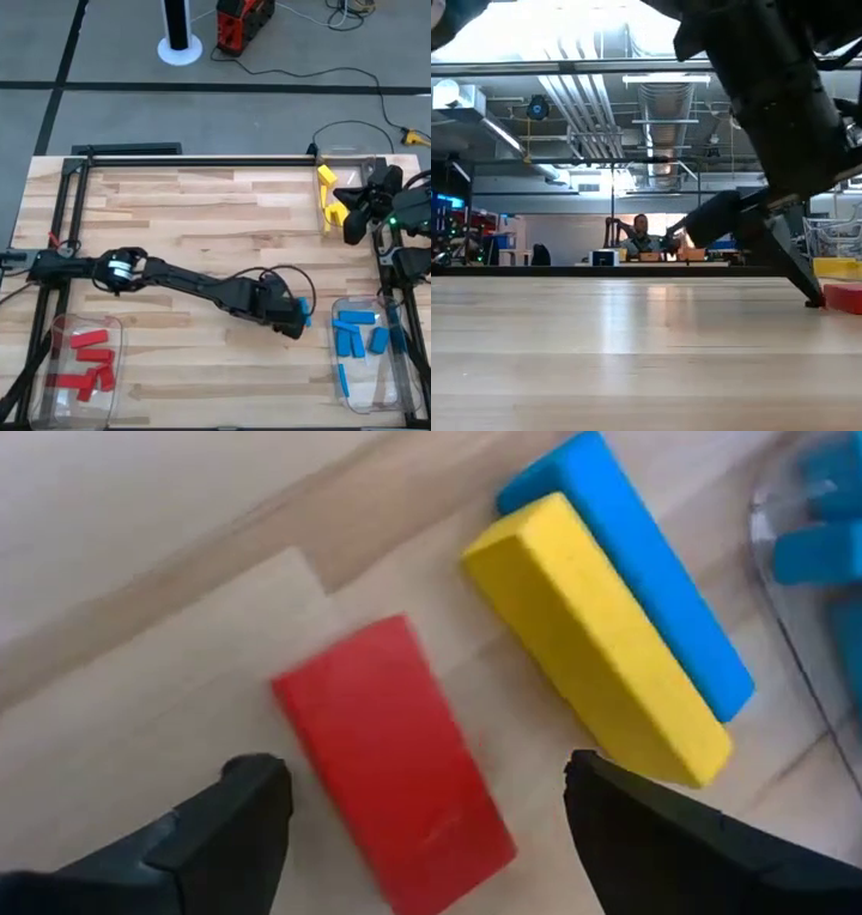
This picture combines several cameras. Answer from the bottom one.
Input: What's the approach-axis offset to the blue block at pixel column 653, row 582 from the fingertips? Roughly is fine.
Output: 1 centimetre
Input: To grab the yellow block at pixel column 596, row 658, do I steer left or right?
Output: Right
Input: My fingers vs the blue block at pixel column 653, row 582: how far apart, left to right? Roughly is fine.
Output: Right 5 centimetres
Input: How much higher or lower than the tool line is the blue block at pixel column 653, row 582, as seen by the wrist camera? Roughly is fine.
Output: Up 4 centimetres
